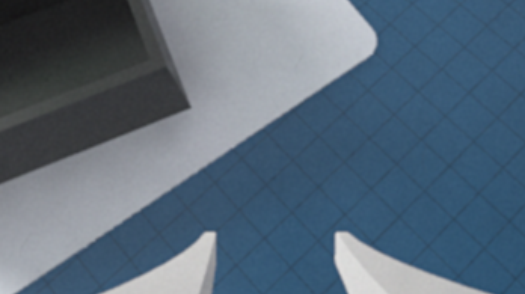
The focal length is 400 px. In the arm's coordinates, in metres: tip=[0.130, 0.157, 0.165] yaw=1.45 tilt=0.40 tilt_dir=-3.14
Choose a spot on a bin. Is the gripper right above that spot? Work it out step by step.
Bin: pixel (6, 56)
Where the gripper would land: (270, 240)
Offset right in the picture ≈ -0.184 m
Offset up in the picture ≈ 0.125 m
Picture right, in the arm's axes = (cos(yaw), sin(yaw)) = (cos(1.45), sin(1.45)) = (0.121, 0.993)
Picture up, in the arm's axes = (-sin(yaw), cos(yaw)) = (-0.993, 0.121)
Move = offset right * picture right + offset up * picture up = -0.184 * (0.121, 0.993) + 0.125 * (-0.993, 0.121) = (-0.146, -0.168) m
Goal = tip + move = (0.130, 0.157) + (-0.146, -0.168) = (-0.016, -0.011) m
Length of the move = sqrt((-0.146)^2 + (-0.168)^2) = 0.223 m
Lined up (within 0.02 m)? 0.223 >= 0.02, so no
